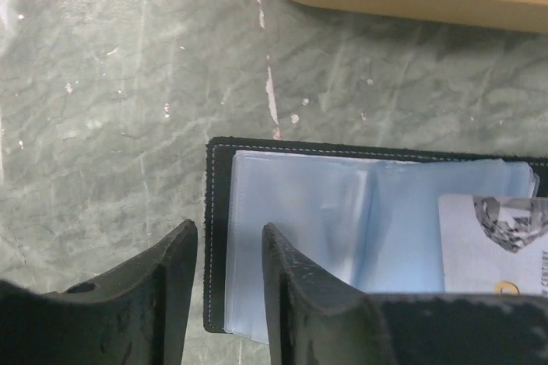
end effector tip to the printed silvery card near (505, 241) distance:
0.105 metres
